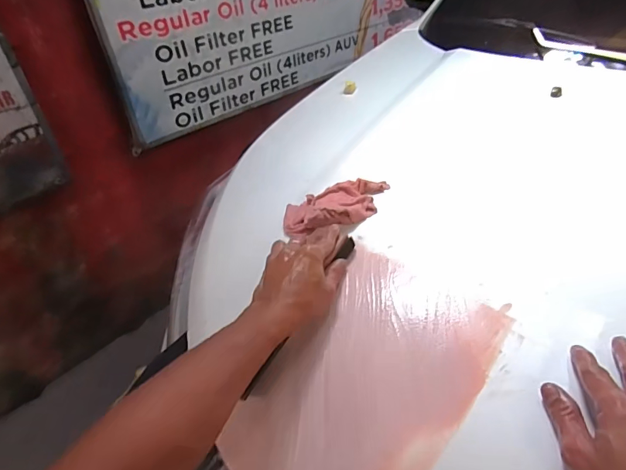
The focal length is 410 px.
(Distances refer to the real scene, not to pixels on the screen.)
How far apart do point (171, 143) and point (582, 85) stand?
1852 millimetres

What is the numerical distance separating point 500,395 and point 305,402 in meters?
0.185

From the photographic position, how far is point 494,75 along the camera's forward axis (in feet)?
2.868

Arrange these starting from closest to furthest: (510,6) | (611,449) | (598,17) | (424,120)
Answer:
1. (611,449)
2. (424,120)
3. (598,17)
4. (510,6)

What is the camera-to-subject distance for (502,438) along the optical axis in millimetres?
342

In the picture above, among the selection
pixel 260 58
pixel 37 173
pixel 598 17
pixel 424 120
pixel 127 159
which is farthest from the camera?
pixel 260 58

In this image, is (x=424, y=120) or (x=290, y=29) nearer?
(x=424, y=120)

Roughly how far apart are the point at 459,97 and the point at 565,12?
21.72 inches

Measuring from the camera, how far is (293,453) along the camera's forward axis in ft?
1.290

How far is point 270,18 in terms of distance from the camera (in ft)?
7.766

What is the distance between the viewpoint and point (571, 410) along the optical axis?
0.326m

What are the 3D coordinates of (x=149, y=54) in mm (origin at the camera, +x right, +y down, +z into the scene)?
(-739, -815, 1884)

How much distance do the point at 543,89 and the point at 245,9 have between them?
1921 mm

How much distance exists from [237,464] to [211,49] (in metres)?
2.147

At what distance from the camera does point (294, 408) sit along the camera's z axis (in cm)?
41.6

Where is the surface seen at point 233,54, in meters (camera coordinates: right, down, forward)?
(-0.426, -0.978, 2.245)

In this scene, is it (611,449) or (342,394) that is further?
(342,394)

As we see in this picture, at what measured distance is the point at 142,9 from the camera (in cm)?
182.0

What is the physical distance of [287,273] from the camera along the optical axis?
444 millimetres

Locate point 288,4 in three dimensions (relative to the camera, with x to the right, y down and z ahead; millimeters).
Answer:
(-141, -1385, 2477)

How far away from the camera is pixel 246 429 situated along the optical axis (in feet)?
1.399

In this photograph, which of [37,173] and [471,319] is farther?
[37,173]

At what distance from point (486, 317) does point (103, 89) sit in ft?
6.560
